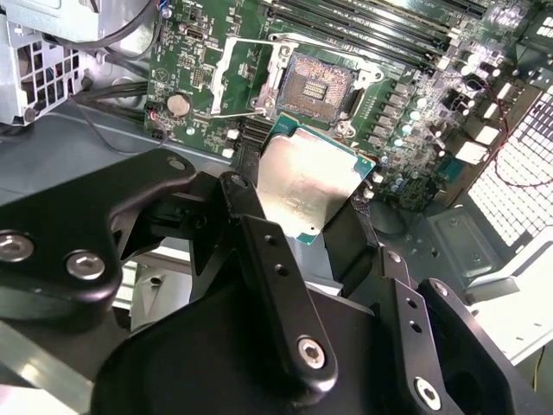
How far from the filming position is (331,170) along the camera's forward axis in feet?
0.466

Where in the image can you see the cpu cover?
(221,76)

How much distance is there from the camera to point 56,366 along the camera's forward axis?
5.7 centimetres

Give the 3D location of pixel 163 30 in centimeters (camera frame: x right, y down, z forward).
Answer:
(-9.2, -14.4, 27.8)

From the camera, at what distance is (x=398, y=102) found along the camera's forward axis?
30.0 centimetres

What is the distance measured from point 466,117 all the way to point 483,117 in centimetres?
1.6

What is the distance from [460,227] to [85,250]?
30.2 cm

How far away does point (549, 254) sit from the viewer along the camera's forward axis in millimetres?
228

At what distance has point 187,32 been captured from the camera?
0.275 meters

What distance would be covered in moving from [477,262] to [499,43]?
0.587 feet

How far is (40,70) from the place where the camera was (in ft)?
0.819

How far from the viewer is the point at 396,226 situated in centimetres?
34.1

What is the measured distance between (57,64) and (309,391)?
1.022 ft

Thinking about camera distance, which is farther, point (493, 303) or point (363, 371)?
point (493, 303)

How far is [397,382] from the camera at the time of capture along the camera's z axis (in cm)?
6.9

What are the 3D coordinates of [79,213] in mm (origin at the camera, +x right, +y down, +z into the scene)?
(-42, 2, 73)

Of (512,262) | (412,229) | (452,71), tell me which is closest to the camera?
(512,262)

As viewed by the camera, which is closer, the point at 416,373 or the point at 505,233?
the point at 416,373
